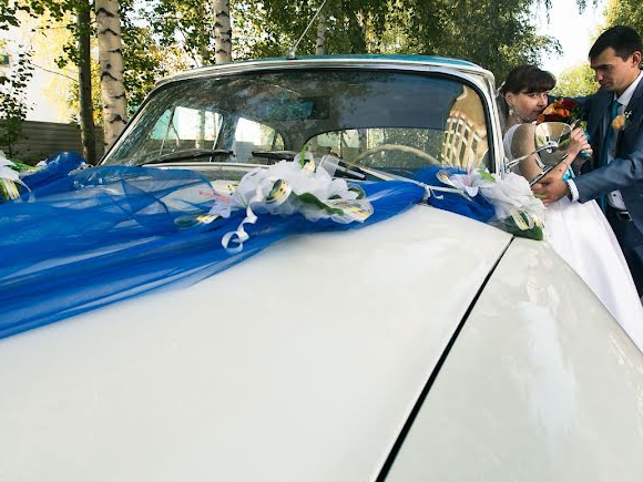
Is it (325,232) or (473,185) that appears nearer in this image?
(325,232)

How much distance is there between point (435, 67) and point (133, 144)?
152 centimetres

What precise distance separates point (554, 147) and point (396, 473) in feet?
5.82

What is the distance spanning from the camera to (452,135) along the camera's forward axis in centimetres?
238

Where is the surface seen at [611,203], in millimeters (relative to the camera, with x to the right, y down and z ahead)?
(1676, -217, 3056)

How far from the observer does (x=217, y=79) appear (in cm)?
283

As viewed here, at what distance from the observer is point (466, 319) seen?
1058 mm

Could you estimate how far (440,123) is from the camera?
2.40m

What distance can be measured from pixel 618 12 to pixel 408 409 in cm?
2446

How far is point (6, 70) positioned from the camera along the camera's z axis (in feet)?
127

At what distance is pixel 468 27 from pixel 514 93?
70.1 feet

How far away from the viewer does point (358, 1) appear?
9676 millimetres

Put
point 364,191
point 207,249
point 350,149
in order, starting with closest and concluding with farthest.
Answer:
point 207,249
point 364,191
point 350,149

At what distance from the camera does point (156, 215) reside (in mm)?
1228

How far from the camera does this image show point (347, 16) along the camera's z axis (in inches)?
393

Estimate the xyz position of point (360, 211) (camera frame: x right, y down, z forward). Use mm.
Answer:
(98, -73, 1313)

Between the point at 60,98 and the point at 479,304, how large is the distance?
115ft

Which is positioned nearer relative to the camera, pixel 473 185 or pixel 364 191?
pixel 364 191

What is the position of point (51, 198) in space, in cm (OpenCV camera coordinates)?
(-66, -10, 135)

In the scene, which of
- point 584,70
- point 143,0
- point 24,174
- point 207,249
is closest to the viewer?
point 207,249

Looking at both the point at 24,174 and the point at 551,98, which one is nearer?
the point at 24,174

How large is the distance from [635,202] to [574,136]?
0.89 metres

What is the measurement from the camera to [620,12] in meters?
19.1
